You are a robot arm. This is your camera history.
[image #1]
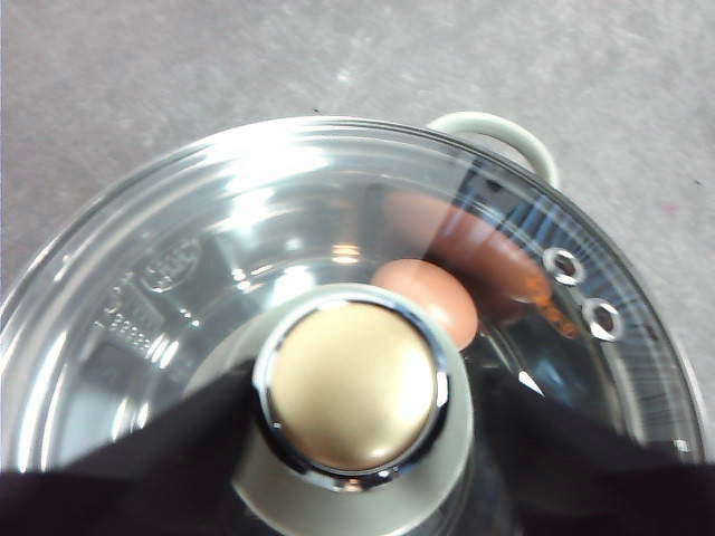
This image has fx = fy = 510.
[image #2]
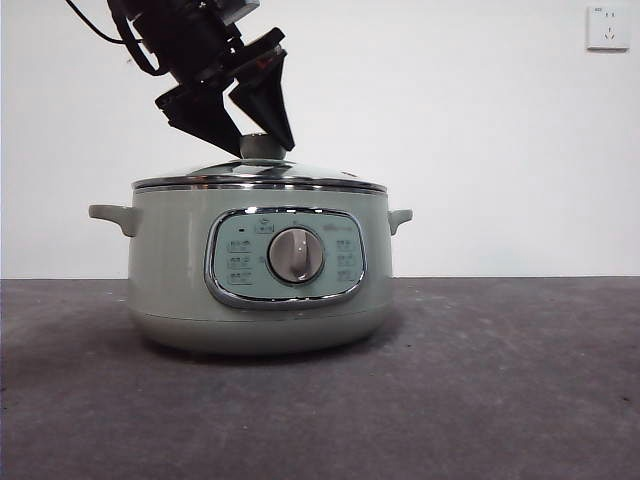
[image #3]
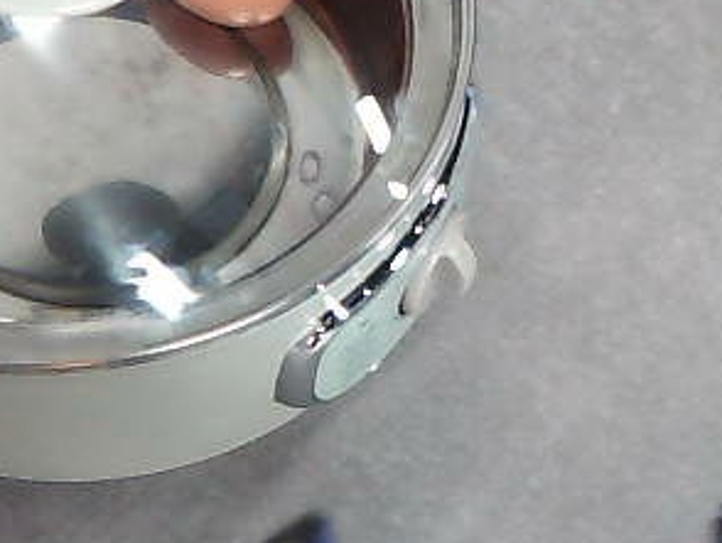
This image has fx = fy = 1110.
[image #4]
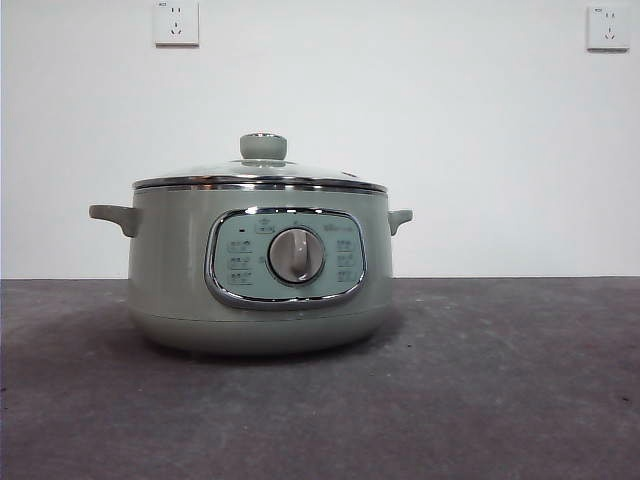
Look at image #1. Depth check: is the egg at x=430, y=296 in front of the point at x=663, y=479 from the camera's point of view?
No.
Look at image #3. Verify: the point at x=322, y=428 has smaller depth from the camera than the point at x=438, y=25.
No.
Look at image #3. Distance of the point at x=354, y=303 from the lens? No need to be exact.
13 inches.
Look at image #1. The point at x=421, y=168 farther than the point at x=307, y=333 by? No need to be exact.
4 inches.
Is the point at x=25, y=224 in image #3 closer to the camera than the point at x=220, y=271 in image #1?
No.
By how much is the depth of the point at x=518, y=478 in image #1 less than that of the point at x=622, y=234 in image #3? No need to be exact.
15 inches.
